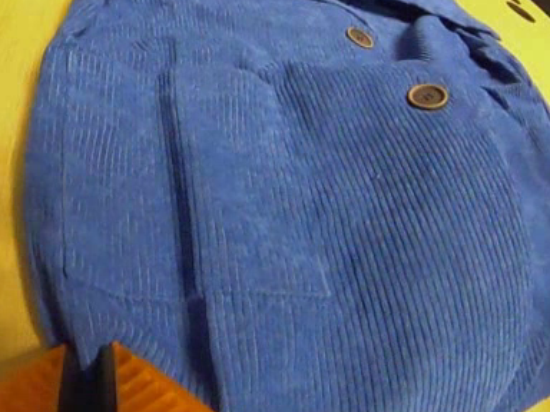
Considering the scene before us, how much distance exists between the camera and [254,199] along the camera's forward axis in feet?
0.653

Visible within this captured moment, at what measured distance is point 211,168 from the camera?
20.0 cm

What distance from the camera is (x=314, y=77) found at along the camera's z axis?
0.834 feet

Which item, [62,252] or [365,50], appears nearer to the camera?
[62,252]

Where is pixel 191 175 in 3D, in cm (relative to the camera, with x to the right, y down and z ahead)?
(-3.6, -1.5, 19.5)

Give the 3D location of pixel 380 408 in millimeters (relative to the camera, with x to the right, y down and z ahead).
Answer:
(47, 83, 156)

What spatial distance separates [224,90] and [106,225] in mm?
109

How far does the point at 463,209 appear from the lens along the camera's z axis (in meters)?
0.196

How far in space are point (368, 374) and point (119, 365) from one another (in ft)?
0.309

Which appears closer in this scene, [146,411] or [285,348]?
[146,411]

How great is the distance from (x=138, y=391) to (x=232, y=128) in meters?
0.149

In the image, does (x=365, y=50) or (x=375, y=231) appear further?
(x=365, y=50)

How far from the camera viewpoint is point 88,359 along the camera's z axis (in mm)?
138

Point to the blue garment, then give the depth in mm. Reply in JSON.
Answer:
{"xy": [302, 173], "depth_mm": 220}

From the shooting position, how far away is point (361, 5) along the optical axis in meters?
0.358

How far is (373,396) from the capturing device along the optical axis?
0.158m

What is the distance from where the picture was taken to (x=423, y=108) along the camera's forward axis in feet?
0.757

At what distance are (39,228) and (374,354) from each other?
14.5cm
